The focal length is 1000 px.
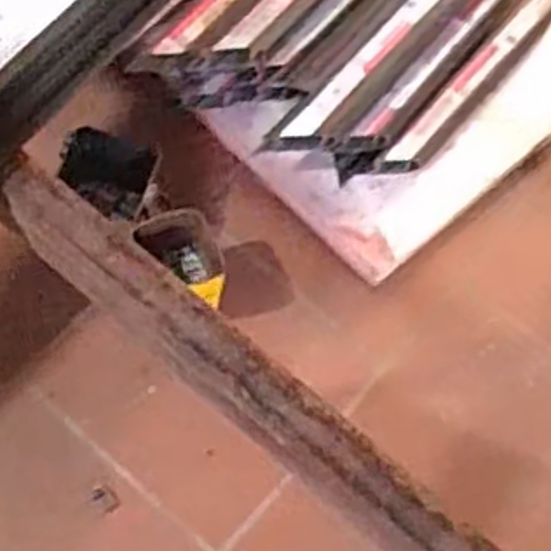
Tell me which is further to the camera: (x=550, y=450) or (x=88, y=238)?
(x=550, y=450)

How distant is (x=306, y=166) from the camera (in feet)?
5.362

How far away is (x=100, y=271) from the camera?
0.650m

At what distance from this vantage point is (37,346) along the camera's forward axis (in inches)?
57.39

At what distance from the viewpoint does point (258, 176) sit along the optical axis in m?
1.638

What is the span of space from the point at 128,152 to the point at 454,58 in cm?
55.4

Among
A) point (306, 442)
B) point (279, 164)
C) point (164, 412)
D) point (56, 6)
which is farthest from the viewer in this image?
point (279, 164)

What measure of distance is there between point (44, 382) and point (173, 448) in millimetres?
217

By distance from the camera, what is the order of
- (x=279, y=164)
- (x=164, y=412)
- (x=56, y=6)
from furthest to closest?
(x=279, y=164) > (x=164, y=412) > (x=56, y=6)

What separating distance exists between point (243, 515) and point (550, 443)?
0.483m

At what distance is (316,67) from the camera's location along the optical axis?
1602 millimetres

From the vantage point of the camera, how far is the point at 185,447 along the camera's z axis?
56.72 inches

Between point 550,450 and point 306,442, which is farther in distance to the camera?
point 550,450

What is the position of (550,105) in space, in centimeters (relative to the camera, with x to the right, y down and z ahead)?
(45.3, -28.0, 175.7)

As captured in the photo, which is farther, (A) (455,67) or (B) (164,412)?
(A) (455,67)

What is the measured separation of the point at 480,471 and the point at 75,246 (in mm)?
1044

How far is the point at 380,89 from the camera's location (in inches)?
62.34

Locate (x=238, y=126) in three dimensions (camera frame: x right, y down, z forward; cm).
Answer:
(-6.3, -23.7, 162.9)

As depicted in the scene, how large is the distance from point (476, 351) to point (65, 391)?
25.21 inches

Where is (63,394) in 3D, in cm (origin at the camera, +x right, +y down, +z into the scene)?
(-31.4, 17.7, 144.8)

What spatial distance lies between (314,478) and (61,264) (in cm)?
22.0

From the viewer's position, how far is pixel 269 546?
54.53 inches

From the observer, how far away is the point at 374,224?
5.312ft
